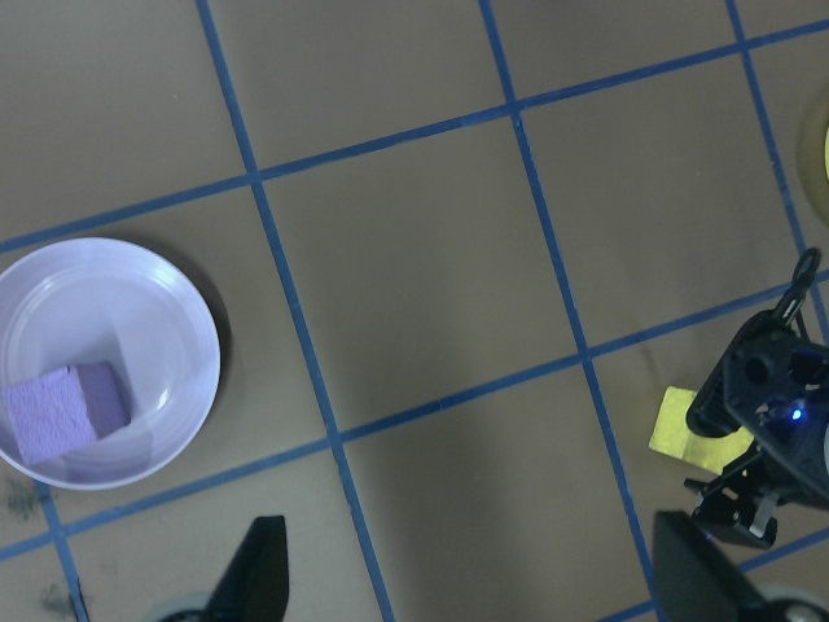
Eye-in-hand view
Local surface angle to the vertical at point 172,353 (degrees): 86 deg
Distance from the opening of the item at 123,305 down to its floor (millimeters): 21 mm
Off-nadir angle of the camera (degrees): 6 deg
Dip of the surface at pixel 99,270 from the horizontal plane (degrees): 21 deg
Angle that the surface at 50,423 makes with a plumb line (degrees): 90 deg
